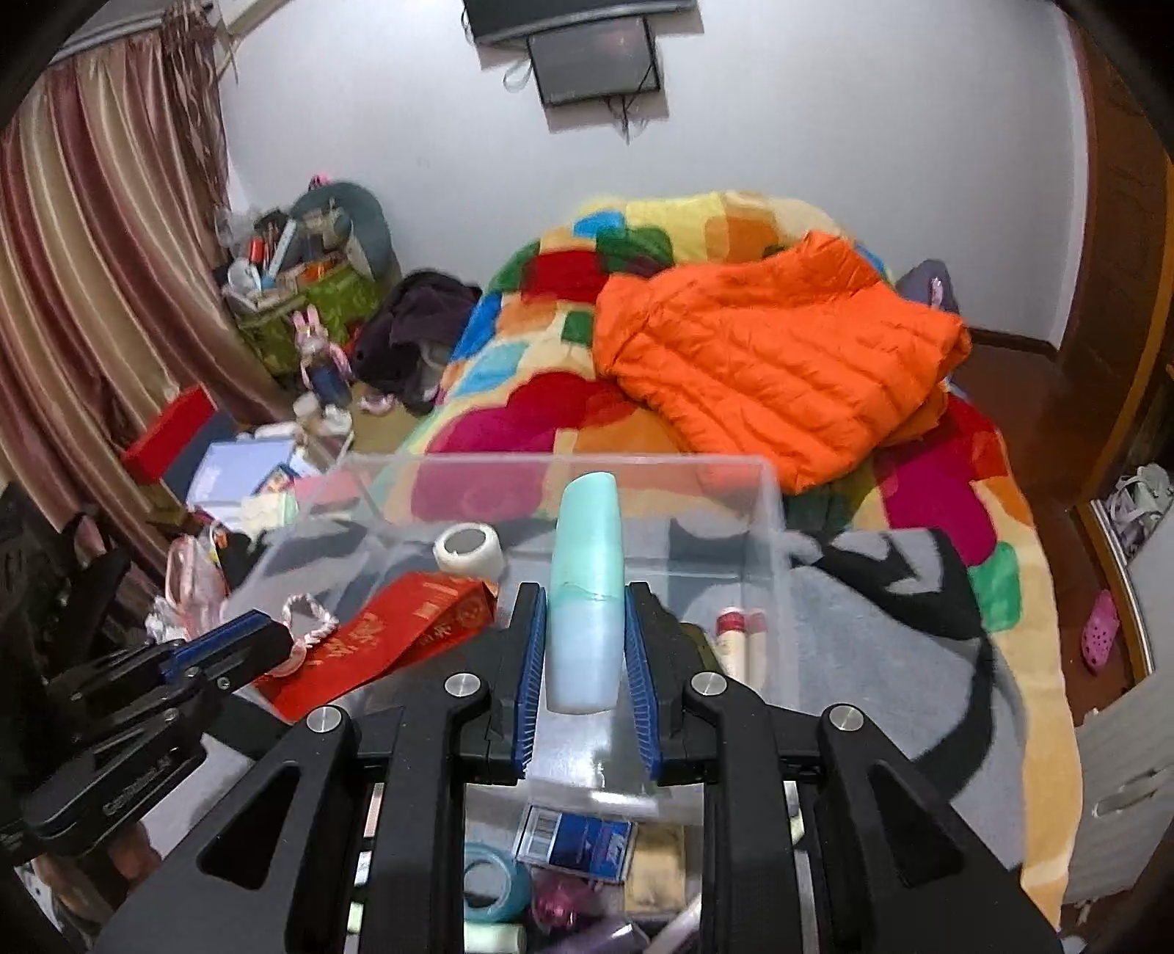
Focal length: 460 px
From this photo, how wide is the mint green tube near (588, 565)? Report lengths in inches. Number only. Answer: 0.8
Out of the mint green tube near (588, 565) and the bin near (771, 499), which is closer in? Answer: mint green tube
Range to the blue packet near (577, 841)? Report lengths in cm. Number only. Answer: 14.1
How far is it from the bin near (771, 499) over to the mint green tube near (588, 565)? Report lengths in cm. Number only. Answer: 10.9
